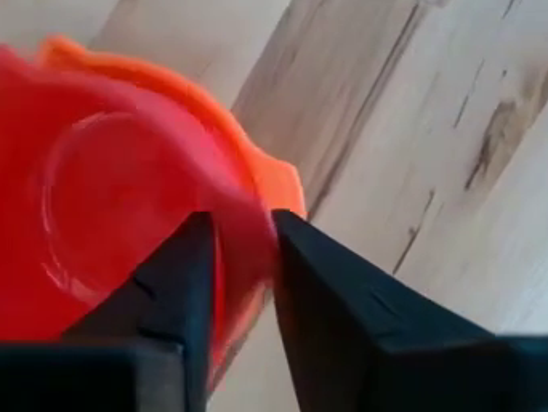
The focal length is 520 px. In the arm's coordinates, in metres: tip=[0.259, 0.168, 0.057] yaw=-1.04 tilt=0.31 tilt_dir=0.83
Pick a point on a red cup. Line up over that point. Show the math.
Red cup: at (44, 238)
Spot straight below the gripper: (247, 230)
Offset right in the image ≈ -0.060 m
Offset up in the image ≈ -0.012 m
Image right, in the arm's axes = (cos(yaw), sin(yaw)) = (cos(-1.04), sin(-1.04)) = (0.506, -0.862)
Image up, in the arm's axes = (-sin(yaw), cos(yaw)) = (0.862, 0.506)
Move = offset right × image right + offset up × image up = -0.060 × (0.506, -0.862) + (-0.012) × (0.862, 0.506) = (-0.041, 0.046) m
Target = tip + move = (0.259, 0.168) + (-0.041, 0.046) = (0.218, 0.214) m
Distance to move = √((-0.041)² + 0.046²) = 0.062 m
Lined up to begin with (within 0.02 m)? 0.062 ≥ 0.02, so no
